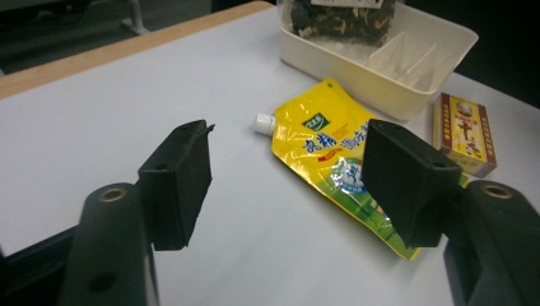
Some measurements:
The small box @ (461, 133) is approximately 0.07 meters in width.
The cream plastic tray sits 0.36 meters from the camera.
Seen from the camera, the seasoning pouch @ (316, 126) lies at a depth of 0.32 meters.
